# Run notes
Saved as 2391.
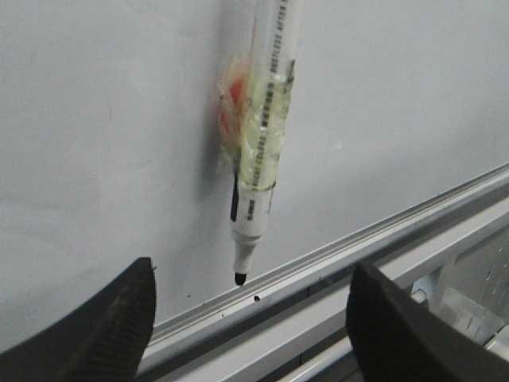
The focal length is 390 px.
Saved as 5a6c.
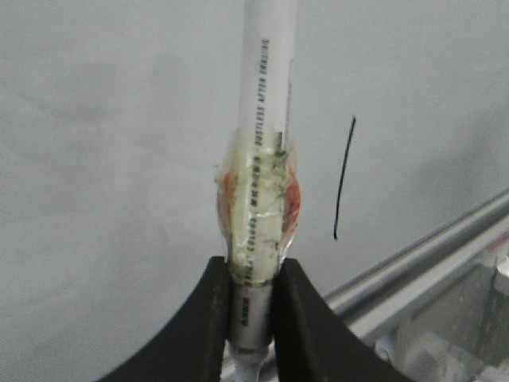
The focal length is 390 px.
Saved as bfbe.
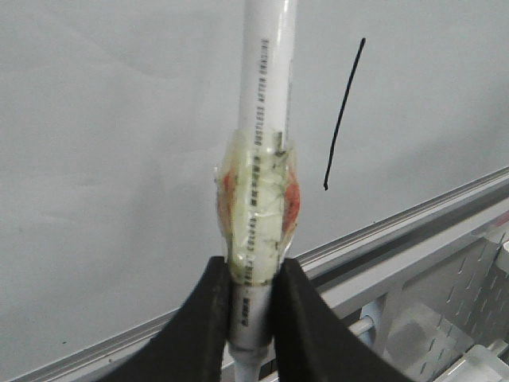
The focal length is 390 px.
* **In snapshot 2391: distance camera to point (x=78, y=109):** 0.116 metres.
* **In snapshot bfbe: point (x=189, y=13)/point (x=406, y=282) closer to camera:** Point (x=189, y=13).
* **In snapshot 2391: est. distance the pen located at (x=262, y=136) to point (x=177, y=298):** 0.084 metres.
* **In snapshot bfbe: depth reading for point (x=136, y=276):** 0.161 metres.
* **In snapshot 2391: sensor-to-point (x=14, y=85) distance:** 0.105 metres.
